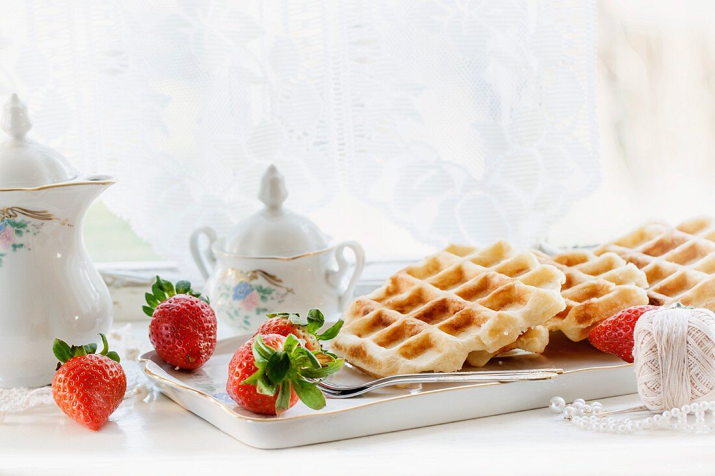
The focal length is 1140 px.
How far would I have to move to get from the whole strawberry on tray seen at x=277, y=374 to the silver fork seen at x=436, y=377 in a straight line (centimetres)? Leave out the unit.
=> 9.1
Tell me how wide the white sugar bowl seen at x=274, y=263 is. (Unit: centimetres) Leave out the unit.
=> 11.0
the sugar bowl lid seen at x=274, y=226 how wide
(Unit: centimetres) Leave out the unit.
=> 5.9
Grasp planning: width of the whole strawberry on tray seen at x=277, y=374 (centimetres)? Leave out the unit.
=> 4.1
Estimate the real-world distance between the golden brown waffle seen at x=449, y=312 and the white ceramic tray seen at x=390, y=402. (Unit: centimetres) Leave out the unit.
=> 10.3
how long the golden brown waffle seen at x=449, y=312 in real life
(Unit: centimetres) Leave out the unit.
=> 14.2
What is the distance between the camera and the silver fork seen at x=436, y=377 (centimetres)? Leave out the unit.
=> 60.6
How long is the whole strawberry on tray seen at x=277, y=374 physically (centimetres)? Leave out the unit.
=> 5.7
